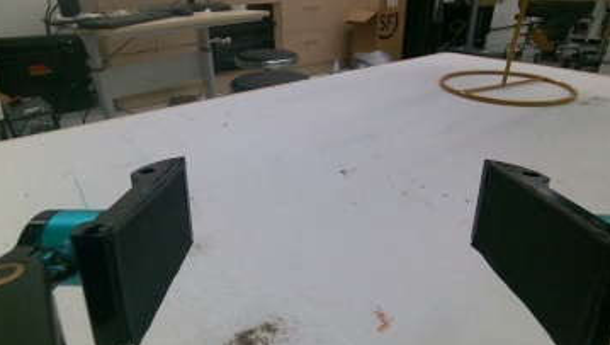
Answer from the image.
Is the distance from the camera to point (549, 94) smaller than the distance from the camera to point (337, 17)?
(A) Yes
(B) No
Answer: A
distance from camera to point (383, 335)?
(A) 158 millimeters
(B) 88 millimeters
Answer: A
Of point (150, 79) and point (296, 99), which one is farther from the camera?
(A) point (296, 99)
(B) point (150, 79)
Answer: B
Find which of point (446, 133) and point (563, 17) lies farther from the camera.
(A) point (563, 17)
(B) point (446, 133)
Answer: A
